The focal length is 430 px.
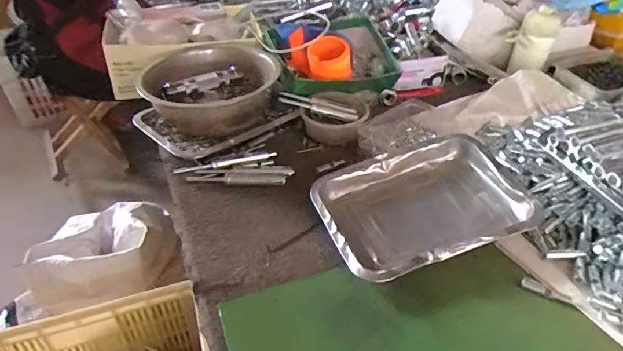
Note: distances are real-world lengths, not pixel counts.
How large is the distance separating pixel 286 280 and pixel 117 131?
120.7cm

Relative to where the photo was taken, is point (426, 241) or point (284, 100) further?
point (284, 100)

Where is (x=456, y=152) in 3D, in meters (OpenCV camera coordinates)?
(0.211, -0.034, 0.628)

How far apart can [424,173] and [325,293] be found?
0.241m

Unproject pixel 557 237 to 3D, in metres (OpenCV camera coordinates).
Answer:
(0.308, 0.077, 0.542)

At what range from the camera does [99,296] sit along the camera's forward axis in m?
0.900

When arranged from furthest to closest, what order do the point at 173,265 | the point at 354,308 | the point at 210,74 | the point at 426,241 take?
1. the point at 173,265
2. the point at 210,74
3. the point at 426,241
4. the point at 354,308

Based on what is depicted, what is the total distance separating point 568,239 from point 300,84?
1.494 feet

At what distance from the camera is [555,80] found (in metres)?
0.829

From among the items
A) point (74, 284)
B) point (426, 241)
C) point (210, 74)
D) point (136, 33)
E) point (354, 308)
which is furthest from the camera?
point (74, 284)

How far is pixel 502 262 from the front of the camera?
51.1 centimetres

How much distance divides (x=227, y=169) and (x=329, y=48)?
0.994ft

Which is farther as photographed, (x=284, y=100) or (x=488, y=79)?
(x=488, y=79)

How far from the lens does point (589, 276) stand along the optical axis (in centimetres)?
49.8

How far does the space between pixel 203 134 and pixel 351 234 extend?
11.03 inches

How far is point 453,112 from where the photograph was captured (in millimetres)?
780

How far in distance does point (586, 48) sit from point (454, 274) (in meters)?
0.678

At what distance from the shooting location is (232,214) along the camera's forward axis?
0.592m

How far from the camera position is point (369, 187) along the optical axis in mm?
607

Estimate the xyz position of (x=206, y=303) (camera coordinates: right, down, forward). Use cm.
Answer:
(-11.4, 14.0, 47.3)

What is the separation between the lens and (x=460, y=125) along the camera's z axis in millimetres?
762

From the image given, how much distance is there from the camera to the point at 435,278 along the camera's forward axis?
501mm

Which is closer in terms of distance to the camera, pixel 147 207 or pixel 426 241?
pixel 426 241
